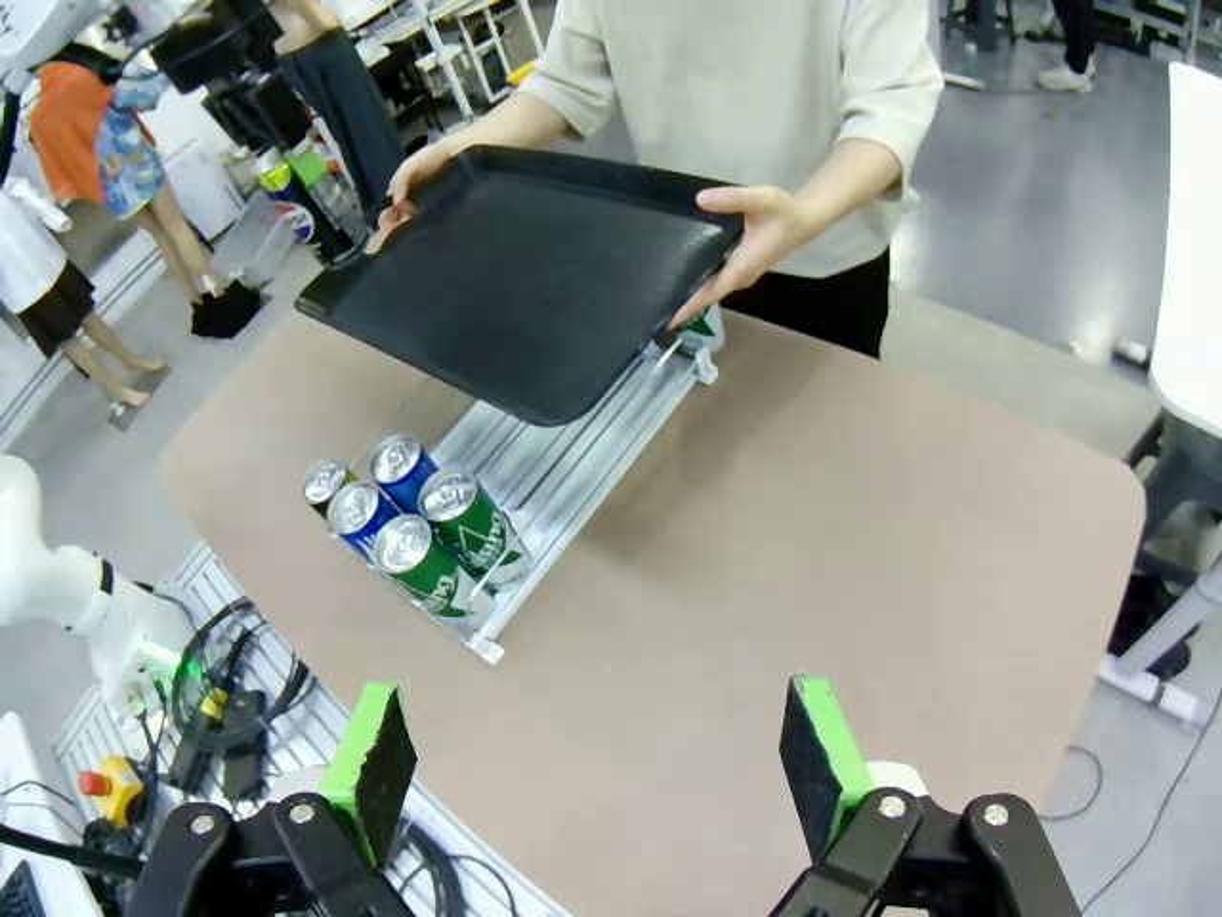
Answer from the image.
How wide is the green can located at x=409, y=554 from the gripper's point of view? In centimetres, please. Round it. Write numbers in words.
four centimetres
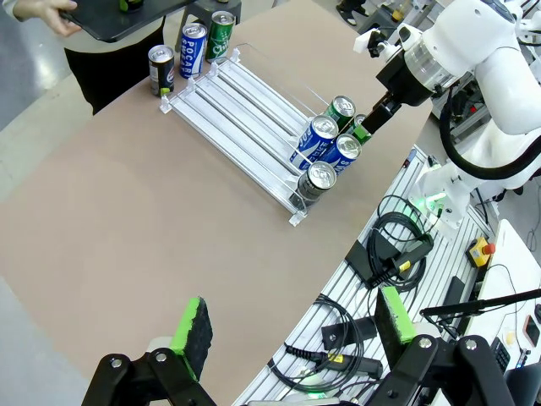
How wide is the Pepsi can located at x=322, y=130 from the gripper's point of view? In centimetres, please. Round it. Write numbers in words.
five centimetres
